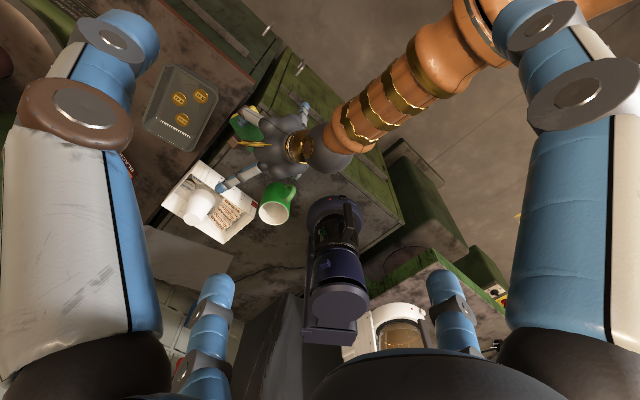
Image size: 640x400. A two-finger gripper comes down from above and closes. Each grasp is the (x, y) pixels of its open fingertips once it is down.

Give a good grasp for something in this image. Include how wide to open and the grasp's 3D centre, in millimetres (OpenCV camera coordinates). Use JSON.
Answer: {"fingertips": [[145, 86], [167, 111]], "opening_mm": 65, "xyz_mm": [-369, -228, 695]}

